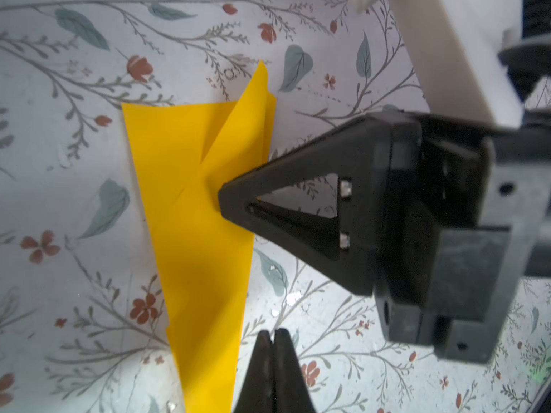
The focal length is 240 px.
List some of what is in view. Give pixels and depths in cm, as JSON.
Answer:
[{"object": "plane", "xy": [197, 235], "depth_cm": 12.5}]

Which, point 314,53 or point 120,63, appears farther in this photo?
point 314,53

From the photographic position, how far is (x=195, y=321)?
0.122 metres

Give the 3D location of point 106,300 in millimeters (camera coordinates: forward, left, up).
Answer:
(110, 78, -40)

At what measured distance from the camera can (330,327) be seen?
0.515 ft

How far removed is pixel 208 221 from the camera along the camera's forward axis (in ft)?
0.418

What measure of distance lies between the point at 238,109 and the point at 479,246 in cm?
11.4

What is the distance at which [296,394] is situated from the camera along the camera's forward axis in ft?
0.205

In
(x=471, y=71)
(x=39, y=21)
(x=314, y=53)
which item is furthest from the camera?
(x=314, y=53)

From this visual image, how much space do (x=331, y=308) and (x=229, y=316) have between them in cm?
6.8

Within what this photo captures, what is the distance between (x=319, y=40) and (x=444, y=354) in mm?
174

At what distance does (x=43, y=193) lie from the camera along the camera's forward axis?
0.103 m

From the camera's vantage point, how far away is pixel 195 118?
0.128 metres

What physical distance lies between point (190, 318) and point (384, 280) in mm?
93

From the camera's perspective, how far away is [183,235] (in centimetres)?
12.2

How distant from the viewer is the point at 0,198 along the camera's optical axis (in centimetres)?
9.8

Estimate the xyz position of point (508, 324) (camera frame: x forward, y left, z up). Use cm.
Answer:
(23.9, -23.2, -10.9)

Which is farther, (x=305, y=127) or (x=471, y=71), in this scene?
(x=305, y=127)
